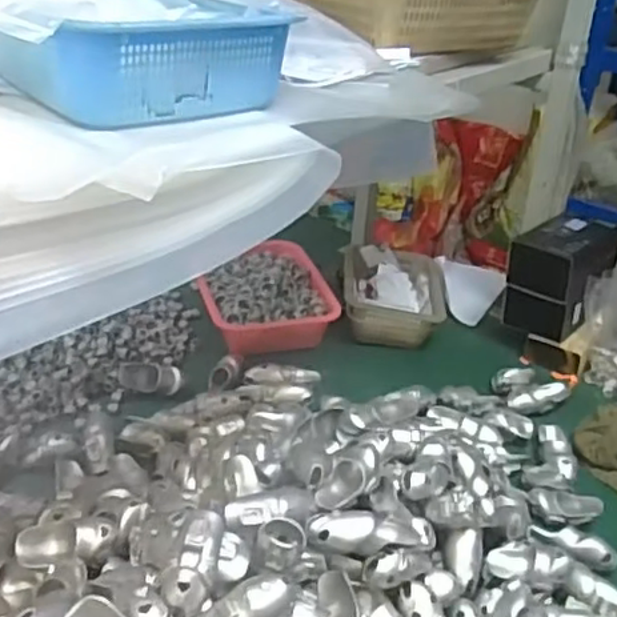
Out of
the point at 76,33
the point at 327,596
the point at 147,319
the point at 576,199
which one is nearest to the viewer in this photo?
the point at 76,33

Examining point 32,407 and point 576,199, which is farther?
point 576,199

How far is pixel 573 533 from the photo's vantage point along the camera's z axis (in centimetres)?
83.3

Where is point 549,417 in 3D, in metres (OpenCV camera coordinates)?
(0.327, 0.147, 1.041)

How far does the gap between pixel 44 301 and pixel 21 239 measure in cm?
4.5

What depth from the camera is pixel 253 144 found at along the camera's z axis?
0.502m

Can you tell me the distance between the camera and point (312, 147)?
51.8 cm

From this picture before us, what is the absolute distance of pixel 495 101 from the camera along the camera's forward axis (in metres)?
2.454

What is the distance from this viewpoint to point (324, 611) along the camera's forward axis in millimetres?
662

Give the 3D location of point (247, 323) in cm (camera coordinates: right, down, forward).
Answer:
(-8.8, 2.0, 111.6)

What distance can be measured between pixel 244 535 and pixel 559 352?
0.655 metres

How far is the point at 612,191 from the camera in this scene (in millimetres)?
2117

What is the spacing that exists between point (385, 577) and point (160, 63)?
0.474 meters

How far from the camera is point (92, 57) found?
0.483 meters

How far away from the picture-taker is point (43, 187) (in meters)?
0.428

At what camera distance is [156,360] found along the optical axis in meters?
1.103

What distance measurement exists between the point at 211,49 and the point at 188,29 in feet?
0.073

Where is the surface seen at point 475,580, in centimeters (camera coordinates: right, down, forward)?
(16.4, 26.6, 76.6)

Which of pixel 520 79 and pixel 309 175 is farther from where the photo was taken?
pixel 520 79

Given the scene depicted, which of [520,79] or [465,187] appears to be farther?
[465,187]

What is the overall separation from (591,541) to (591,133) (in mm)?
1521

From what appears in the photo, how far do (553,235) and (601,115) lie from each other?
1.145m

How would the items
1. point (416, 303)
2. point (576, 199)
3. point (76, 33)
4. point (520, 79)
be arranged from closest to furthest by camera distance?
point (76, 33), point (520, 79), point (416, 303), point (576, 199)
